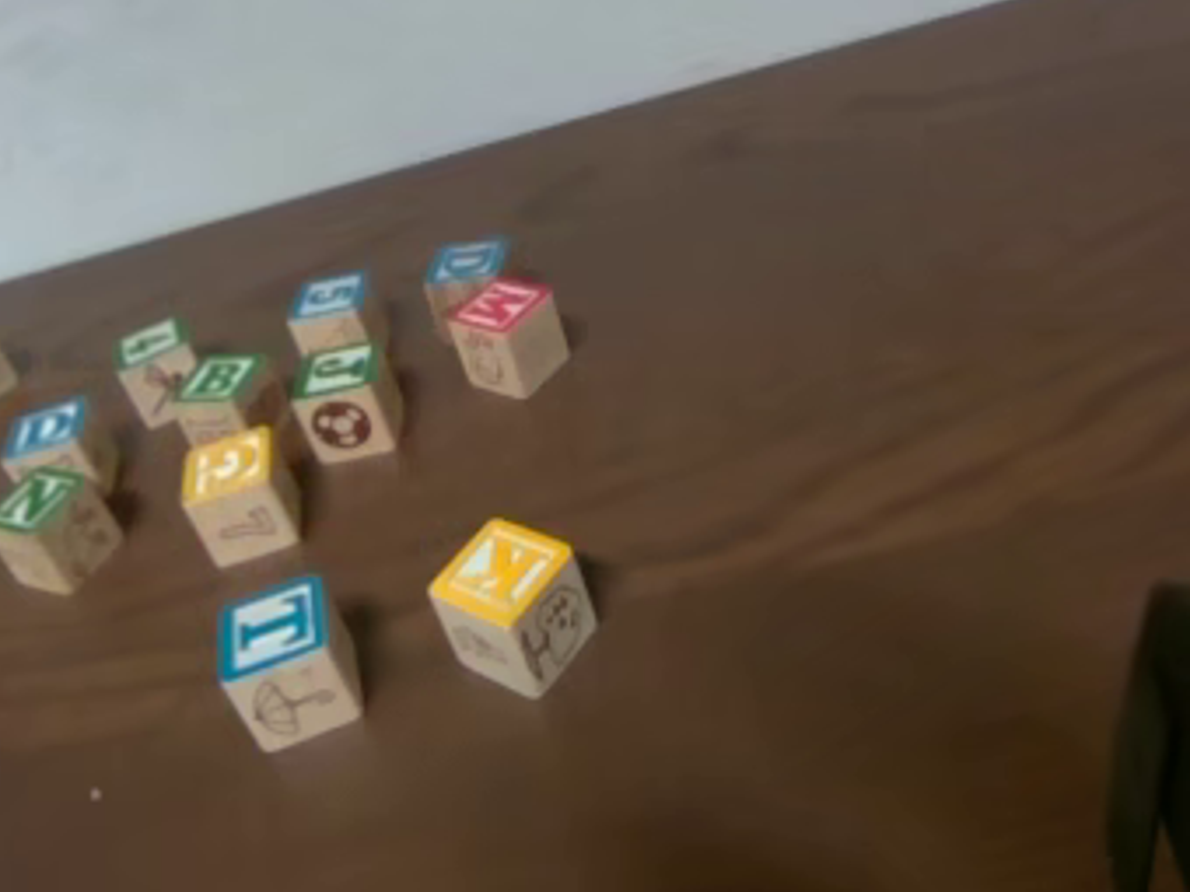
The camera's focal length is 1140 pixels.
[INFO] the cube at (512, 603) span across: 0.04 metres
[INFO] the cube at (512, 603) distance from viewpoint: 0.29 metres
